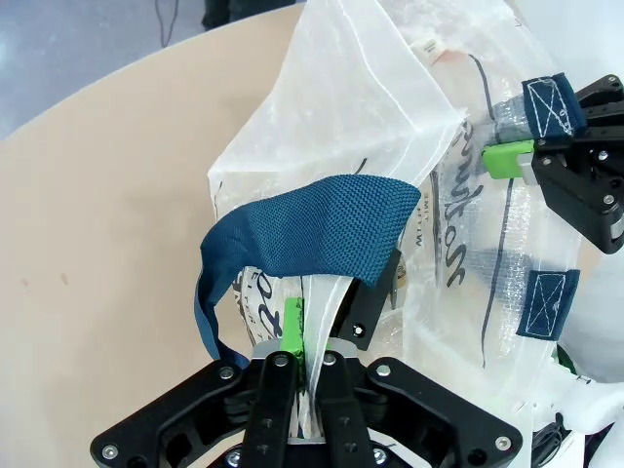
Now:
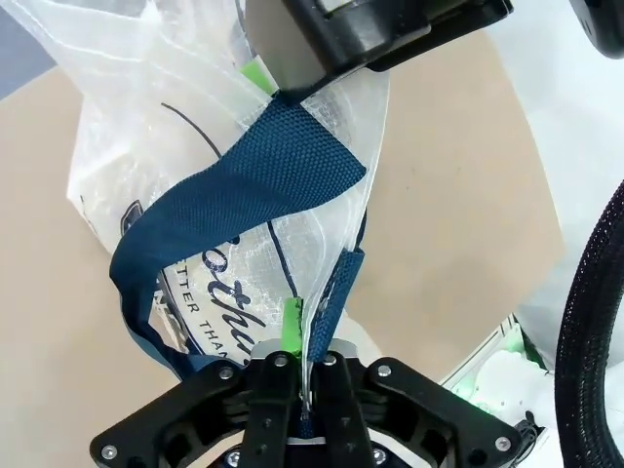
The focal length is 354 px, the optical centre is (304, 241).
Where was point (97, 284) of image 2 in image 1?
[174, 270]
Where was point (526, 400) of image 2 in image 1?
[557, 402]
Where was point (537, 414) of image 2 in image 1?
[567, 417]
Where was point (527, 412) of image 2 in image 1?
[557, 414]
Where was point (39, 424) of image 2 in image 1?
[100, 404]
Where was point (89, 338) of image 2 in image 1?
[162, 322]
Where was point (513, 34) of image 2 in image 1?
[559, 44]
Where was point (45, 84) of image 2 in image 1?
[122, 75]
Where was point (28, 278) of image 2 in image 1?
[103, 262]
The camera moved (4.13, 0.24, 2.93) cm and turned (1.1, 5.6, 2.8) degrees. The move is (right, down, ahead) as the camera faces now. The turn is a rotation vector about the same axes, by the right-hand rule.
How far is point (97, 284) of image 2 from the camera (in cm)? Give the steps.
Same point in image 1: (174, 270)
Lens distortion: too large to triangulate
Estimated depth: about 32.8 cm
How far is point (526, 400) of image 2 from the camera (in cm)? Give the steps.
Same point in image 1: (557, 402)
Lens distortion: too large to triangulate
Estimated depth: about 66.2 cm
